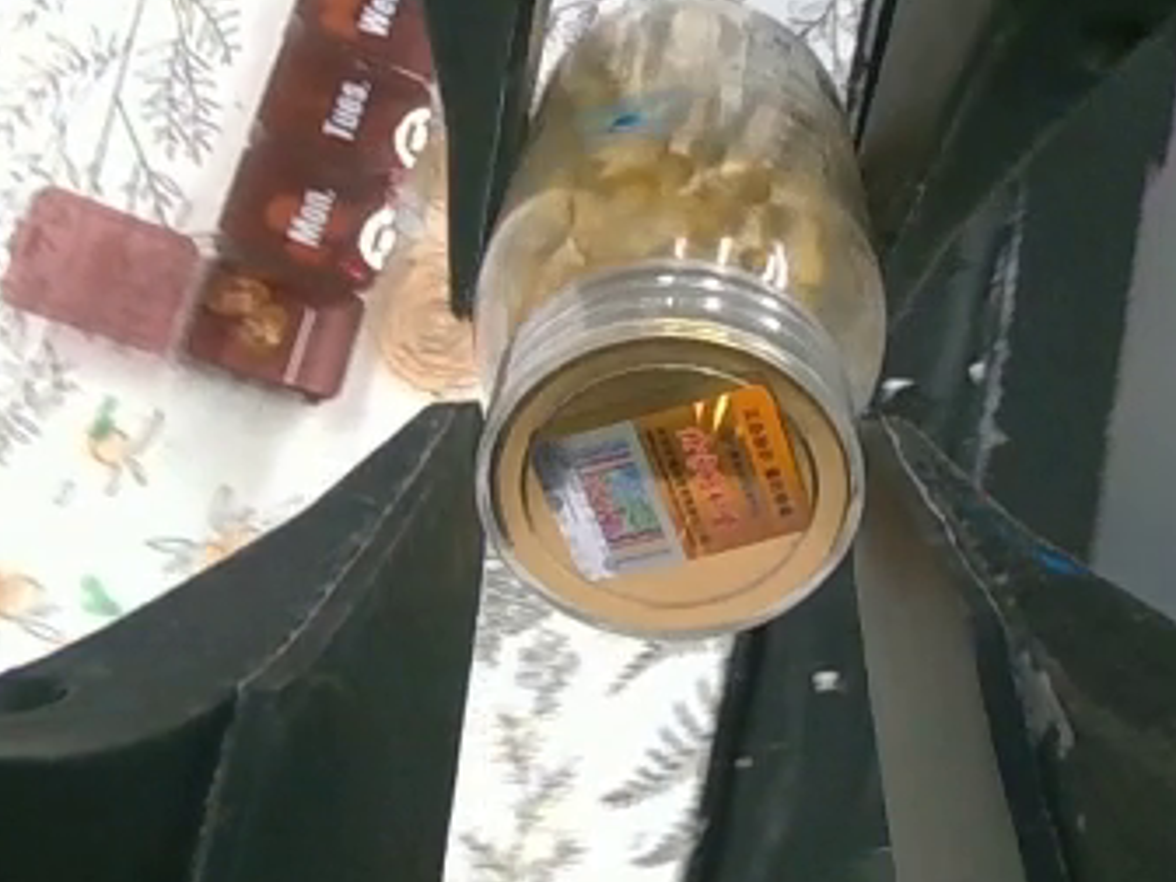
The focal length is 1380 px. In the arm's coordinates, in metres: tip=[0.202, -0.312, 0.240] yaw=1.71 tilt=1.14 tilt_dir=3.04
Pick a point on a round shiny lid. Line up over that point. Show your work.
Round shiny lid: pixel (652, 547)
Spot straight below the gripper: (670, 444)
Offset right in the picture ≈ -0.004 m
Offset up in the picture ≈ -0.011 m
Picture right, in the arm's axes = (cos(yaw), sin(yaw)) = (cos(1.71), sin(1.71)) = (-0.139, 0.990)
Picture up, in the arm's axes = (-sin(yaw), cos(yaw)) = (-0.990, -0.139)
Move = offset right · picture right + offset up · picture up = -0.004 · (-0.139, 0.990) + (-0.011) · (-0.990, -0.139) = (0.011, -0.002) m
Target = tip + move = (0.202, -0.312) + (0.011, -0.002) = (0.213, -0.314) m
Distance to move = √(0.011² + (-0.002)²) = 0.011 m
Lined up before moving (within 0.02 m)? 0.011 < 0.02, so yes
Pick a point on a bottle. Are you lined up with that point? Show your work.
Bottle: pixel (684, 316)
Spot straight below the gripper: (670, 444)
Offset right in the picture ≈ -0.008 m
Offset up in the picture ≈ 0.011 m
Picture right, in the arm's axes = (cos(yaw), sin(yaw)) = (cos(1.71), sin(1.71)) = (-0.139, 0.990)
Picture up, in the arm's axes = (-sin(yaw), cos(yaw)) = (-0.990, -0.139)
Move = offset right · picture right + offset up · picture up = -0.008 · (-0.139, 0.990) + 0.011 · (-0.990, -0.139) = (-0.010, -0.009) m
Target = tip + move = (0.202, -0.312) + (-0.010, -0.009) = (0.192, -0.321) m
Distance to move = √((-0.010)² + (-0.009)²) = 0.013 m
Lined up (within 0.02 m)? 0.013 < 0.02, so yes
